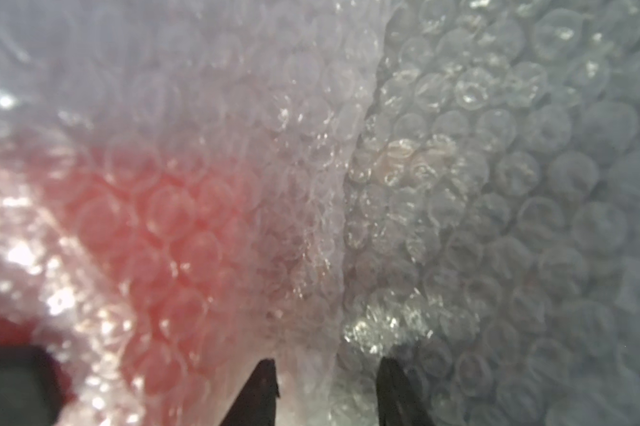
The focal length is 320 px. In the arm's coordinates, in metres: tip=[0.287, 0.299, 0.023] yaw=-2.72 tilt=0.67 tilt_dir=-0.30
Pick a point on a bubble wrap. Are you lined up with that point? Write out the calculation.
Bubble wrap: pixel (348, 137)
Going straight down, the gripper lands at: (331, 375)
Gap right in the image ≈ 0.004 m
Gap up in the image ≈ 0.068 m
Image right, in the arm's axes = (cos(yaw), sin(yaw)) = (cos(-2.72), sin(-2.72)) = (-0.912, -0.409)
Image up, in the arm's axes = (-sin(yaw), cos(yaw)) = (0.409, -0.912)
Move = gap right * image right + gap up * image up = 0.004 * (-0.912, -0.409) + 0.068 * (0.409, -0.912) = (0.024, -0.064) m
Target = tip + move = (0.287, 0.299) + (0.024, -0.064) = (0.311, 0.235) m
Length of the move = sqrt(0.024^2 + (-0.064)^2) = 0.068 m
Lined up (within 0.02 m)? 0.068 >= 0.02, so no
